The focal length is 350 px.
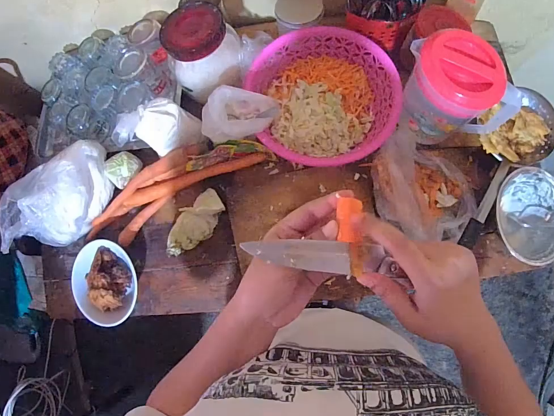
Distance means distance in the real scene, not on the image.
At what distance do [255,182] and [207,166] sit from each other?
0.09 metres

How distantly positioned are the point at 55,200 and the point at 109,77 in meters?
0.28

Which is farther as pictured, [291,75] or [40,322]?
[40,322]

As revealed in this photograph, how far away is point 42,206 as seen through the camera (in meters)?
0.50

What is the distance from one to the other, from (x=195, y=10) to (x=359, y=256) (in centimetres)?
43.9

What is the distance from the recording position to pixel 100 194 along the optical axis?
0.59 metres

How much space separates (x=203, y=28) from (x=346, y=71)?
0.917 feet

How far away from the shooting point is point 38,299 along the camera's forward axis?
43.88 inches

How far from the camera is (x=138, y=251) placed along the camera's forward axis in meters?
0.63

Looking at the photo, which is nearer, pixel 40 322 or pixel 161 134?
pixel 161 134

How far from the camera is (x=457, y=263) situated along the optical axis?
0.26m

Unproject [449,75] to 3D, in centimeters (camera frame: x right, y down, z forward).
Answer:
(21.7, -17.9, 39.2)

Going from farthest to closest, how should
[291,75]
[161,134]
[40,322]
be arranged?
[40,322]
[291,75]
[161,134]

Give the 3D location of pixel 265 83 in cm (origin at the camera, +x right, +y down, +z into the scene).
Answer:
(-2.6, -22.7, 61.5)

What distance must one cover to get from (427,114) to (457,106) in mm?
58

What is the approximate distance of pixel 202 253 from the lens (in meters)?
0.63

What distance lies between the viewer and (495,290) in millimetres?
1173

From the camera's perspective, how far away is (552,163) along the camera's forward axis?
1.16 meters

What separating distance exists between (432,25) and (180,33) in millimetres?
410

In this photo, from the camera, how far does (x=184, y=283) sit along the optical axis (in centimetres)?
61.5

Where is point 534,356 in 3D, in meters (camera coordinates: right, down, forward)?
(1.133, 0.654, 1.141)

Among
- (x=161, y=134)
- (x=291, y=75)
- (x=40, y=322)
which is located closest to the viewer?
(x=161, y=134)
